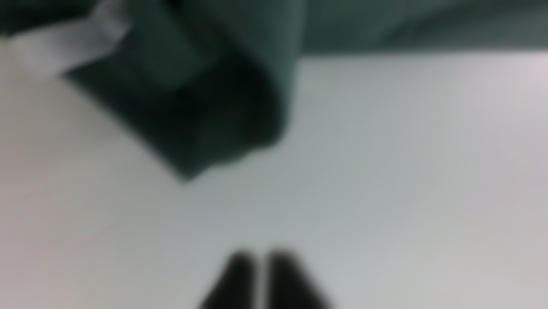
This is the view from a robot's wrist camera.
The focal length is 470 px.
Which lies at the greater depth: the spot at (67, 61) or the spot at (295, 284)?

The spot at (67, 61) is deeper.

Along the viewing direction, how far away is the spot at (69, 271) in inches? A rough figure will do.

9in, roughly.

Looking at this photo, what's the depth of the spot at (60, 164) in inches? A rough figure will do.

9in, roughly.

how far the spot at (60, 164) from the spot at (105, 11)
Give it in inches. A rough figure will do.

Roughly 3in in a straight line.

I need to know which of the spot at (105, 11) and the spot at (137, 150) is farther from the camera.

The more distant is the spot at (137, 150).

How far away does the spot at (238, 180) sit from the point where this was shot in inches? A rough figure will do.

Approximately 10in.

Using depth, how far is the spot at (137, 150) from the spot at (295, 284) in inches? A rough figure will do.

That's roughly 6in.

